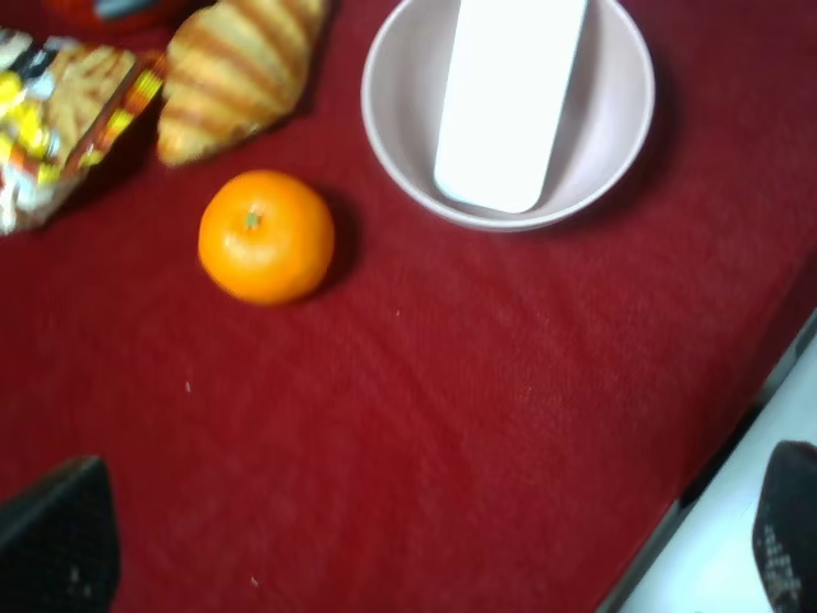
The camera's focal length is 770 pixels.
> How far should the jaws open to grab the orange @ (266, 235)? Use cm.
About 7.4 cm, judging by the image.
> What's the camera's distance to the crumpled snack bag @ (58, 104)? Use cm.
Estimated at 45.9 cm.
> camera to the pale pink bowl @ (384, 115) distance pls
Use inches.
Roughly 16.9 in from the viewpoint.
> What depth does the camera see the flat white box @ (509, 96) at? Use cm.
Roughly 41.8 cm.
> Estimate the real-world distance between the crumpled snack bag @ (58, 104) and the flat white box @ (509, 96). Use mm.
About 264 mm apart.
